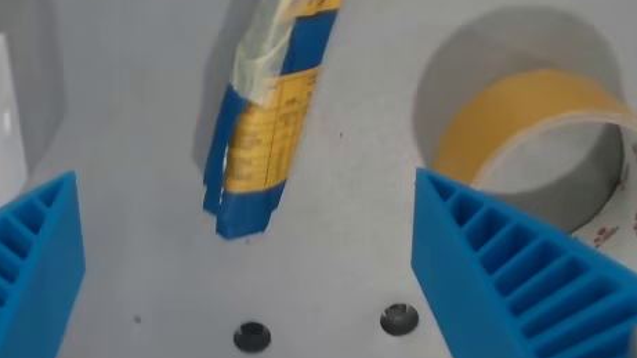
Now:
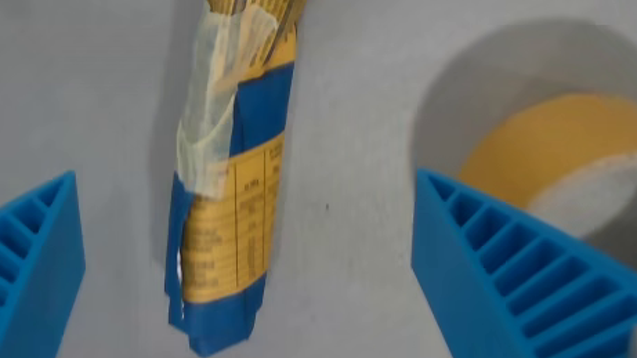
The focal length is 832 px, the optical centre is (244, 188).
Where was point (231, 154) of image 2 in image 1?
[281, 73]
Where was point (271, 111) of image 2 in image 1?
[316, 45]
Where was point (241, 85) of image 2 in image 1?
[298, 18]
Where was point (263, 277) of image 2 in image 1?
[284, 181]
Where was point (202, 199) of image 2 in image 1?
[253, 106]
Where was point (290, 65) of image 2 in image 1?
[335, 11]
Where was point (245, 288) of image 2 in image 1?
[270, 187]
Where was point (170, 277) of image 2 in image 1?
[212, 168]
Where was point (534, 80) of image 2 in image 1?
[520, 54]
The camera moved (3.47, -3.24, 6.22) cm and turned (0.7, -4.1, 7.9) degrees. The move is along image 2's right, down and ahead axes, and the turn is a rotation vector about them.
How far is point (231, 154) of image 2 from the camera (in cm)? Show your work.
Match in image 1: (281, 73)
Lens distortion: small
Corrected for the turn = (281, 73) rotated by (-0.7, 4.1, -7.9) degrees = (325, 75)
Parallax in x = 325 − 231 = 94 px
Pixels from centre = 325 − 244 = 81 px
Depth = (focal length × move right − pixels from centre × move ahead) / parallax = (832 × 3.47 − 81 × 6.22) / 94 = (2887.04 − 503.82) / 94 = 2383.22 / 94 = 25.4 cm
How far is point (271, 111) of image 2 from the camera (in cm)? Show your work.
Match in image 1: (316, 45)
Lens distortion: small
Corrected for the turn = (316, 45) rotated by (-0.7, 4.1, -7.9) degrees = (356, 42)
Parallax in x = 356 − 271 = 85 px
Pixels from centre = 356 − 244 = 112 px
Depth = (focal length × move right − pixels from centre × move ahead) / parallax = (832 × 3.47 − 112 × 6.22) / 85 = (2887.04 − 696.64) / 85 = 2190.4 / 85 = 25.8 cm
